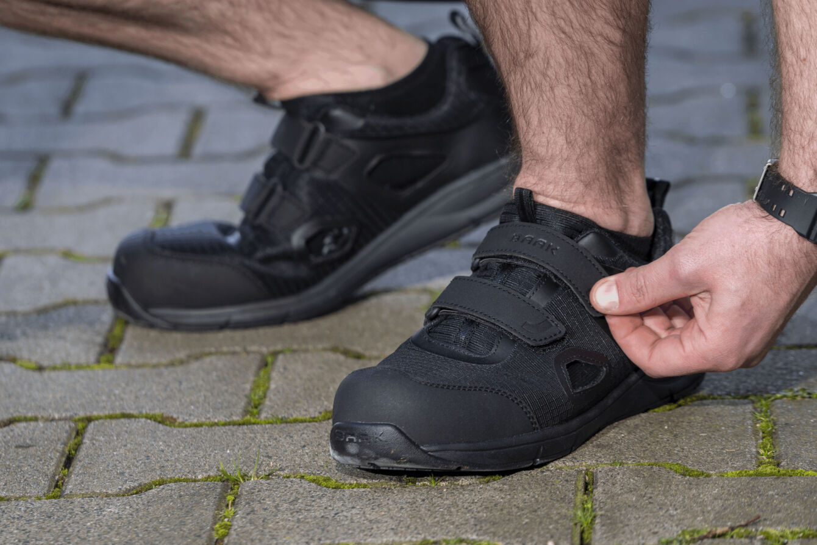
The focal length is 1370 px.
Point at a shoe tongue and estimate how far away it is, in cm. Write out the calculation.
Position in the image: (519, 273)
Edge pixels: (437, 340), (583, 216)
Span in pixels = √((583 − 437)² + (340 − 216)²) = 192 px
Real span ≈ 9.4 cm
Distance from the camera = focal length × real span / span in pixels = 1370 × 9.4 / 192 = 67.1 cm
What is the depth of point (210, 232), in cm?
82.3
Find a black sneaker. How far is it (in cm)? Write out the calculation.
Position in the image: (333, 201)
Edge pixels: (131, 319), (503, 100)
Span in pixels = √((503 − 131)² + (319 − 100)²) = 432 px
Real span ≈ 25.7 cm
Distance from the camera = focal length × real span / span in pixels = 1370 × 25.7 / 432 = 81.5 cm
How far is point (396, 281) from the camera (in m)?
0.885
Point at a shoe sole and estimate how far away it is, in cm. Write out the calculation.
Position in the image: (352, 273)
Edge pixels: (136, 322), (506, 194)
Span in pixels = √((506 − 136)² + (322 − 194)²) = 392 px
Real span ≈ 23.6 cm
Distance from the camera = focal length × real span / span in pixels = 1370 × 23.6 / 392 = 82.5 cm
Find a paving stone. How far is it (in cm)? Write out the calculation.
Position in the image: (204, 454)
Edge pixels: (77, 454), (472, 480)
Span in pixels = √((472 − 77)² + (480 − 454)²) = 396 px
Real span ≈ 20.0 cm
Distance from the camera = focal length × real span / span in pixels = 1370 × 20.0 / 396 = 69.2 cm
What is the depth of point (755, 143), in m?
1.041
